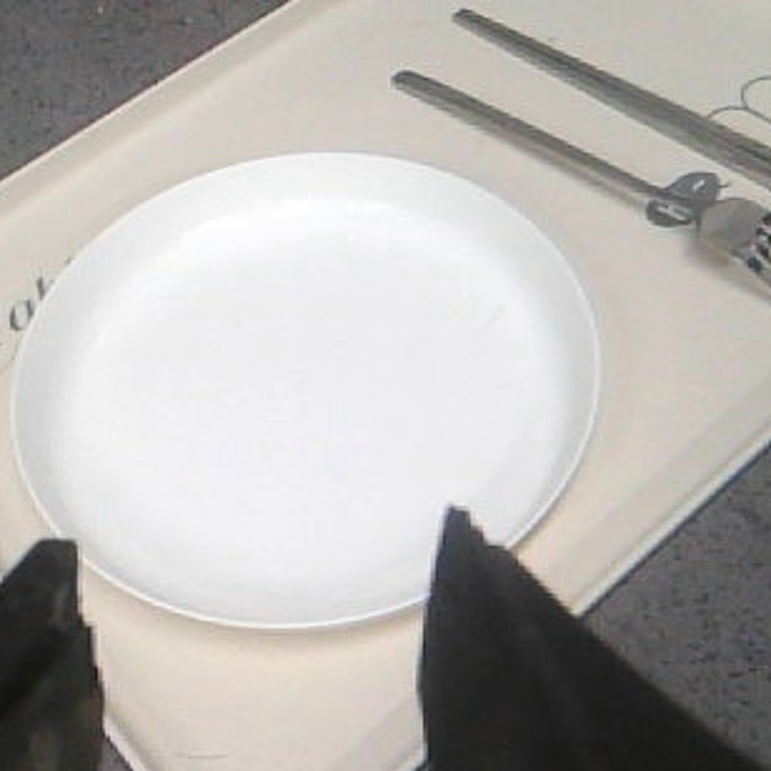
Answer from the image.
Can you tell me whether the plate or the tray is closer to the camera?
the tray
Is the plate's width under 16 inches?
yes
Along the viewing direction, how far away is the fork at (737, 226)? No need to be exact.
16 inches
